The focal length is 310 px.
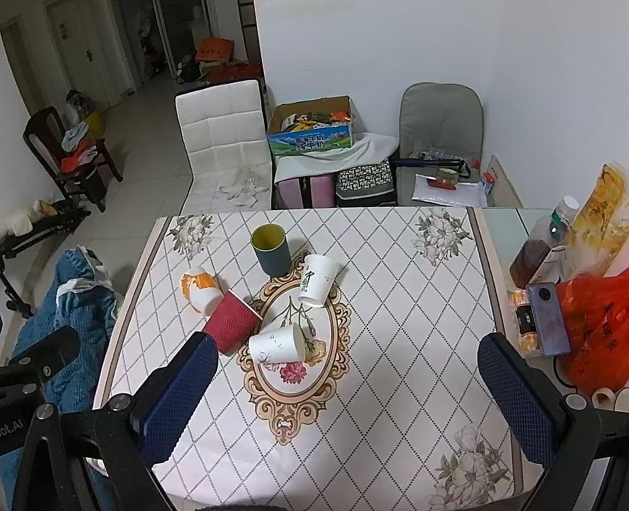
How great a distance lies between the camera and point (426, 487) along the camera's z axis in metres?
0.382

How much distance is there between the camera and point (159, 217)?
6.266 ft

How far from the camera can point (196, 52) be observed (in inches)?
130.39

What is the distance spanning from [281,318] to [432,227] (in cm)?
41.0

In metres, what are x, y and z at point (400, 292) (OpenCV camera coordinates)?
(0.175, 0.076, 0.614)

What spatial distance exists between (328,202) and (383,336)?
87.8 centimetres

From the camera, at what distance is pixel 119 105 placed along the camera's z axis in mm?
3473

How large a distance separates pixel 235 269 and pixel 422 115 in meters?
1.036

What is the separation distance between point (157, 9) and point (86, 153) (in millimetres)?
2763

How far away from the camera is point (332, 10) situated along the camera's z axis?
91.9cm

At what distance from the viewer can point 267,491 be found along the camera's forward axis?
409mm

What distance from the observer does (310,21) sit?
96.5 cm

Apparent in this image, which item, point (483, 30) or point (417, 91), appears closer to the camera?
point (483, 30)

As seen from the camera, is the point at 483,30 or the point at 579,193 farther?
the point at 483,30

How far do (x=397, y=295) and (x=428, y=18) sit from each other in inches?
41.64

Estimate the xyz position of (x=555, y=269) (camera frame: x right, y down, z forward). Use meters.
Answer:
(0.584, 0.041, 0.591)

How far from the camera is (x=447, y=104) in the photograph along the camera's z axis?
3.732ft

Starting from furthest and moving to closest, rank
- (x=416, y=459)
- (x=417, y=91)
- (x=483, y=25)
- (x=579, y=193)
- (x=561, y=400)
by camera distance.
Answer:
(x=417, y=91) > (x=483, y=25) > (x=579, y=193) > (x=416, y=459) > (x=561, y=400)

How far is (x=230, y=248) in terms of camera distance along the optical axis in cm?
73.0

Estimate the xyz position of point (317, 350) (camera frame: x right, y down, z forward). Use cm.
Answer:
(0.3, 17.6, 56.0)

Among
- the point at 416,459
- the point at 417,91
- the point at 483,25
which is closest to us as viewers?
the point at 416,459

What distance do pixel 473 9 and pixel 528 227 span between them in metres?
0.876

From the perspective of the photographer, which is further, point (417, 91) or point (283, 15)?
point (417, 91)
